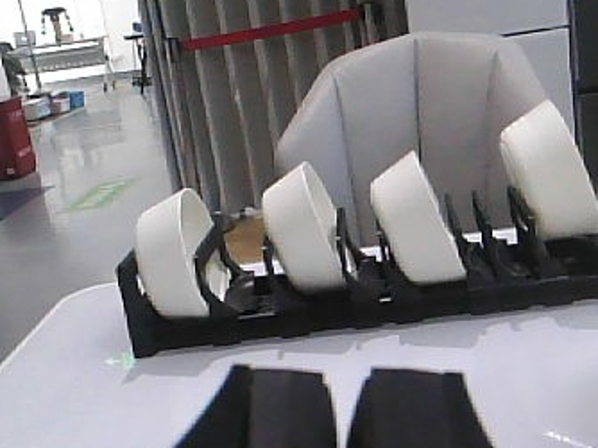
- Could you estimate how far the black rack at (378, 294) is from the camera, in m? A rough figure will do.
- 0.72 meters
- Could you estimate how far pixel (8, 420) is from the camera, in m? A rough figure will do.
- 0.66 meters
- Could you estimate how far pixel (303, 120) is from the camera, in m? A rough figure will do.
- 1.52 meters
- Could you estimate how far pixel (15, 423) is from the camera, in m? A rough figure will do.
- 0.65 meters
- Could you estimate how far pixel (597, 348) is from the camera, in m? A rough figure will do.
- 0.61 meters
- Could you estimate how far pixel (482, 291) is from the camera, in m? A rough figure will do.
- 0.69 meters
